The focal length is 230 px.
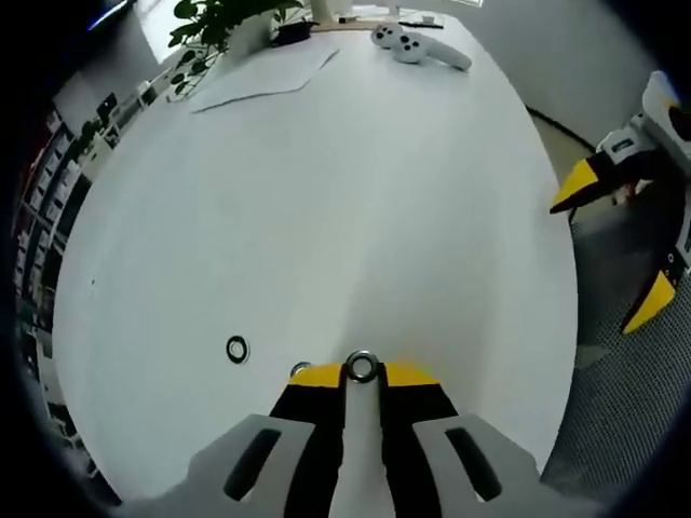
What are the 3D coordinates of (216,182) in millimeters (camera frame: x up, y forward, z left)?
(80, 186, 142)

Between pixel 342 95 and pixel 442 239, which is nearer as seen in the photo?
pixel 442 239

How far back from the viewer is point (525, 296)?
0.424 ft

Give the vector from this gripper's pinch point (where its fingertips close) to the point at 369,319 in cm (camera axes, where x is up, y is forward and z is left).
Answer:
(1.6, 1.0, -0.9)

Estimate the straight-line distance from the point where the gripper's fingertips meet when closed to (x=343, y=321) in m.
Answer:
0.020

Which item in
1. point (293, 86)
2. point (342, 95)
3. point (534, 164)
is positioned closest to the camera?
point (534, 164)

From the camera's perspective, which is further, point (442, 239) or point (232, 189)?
point (232, 189)

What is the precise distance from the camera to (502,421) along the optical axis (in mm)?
101

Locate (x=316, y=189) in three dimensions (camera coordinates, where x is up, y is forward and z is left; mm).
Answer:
(58, 170, 33)

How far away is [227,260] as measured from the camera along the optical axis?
6.11 inches

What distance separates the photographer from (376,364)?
0.399 ft

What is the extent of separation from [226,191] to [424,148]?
18.6cm

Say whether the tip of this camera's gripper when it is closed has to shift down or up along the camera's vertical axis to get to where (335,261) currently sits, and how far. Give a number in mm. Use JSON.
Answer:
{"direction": "up", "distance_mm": 51}

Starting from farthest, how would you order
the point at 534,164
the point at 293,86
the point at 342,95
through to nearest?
the point at 293,86 > the point at 342,95 > the point at 534,164

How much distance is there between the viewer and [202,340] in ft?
0.442

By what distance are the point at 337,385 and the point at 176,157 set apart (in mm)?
349

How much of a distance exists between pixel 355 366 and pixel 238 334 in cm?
8.2

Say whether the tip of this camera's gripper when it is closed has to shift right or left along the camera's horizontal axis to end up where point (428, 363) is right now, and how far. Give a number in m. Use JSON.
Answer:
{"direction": "right", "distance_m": 0.044}

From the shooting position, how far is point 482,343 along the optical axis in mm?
122

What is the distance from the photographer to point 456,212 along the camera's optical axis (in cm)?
15.5

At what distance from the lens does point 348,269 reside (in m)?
0.146

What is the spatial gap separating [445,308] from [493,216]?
8.4 centimetres

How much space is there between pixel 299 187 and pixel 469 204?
0.439 feet

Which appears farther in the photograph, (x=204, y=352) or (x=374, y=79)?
(x=374, y=79)

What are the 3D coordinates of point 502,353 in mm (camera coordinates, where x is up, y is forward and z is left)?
(-58, 118, -93)

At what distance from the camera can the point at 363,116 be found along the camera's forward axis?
0.659 feet

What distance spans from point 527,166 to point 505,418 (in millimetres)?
223
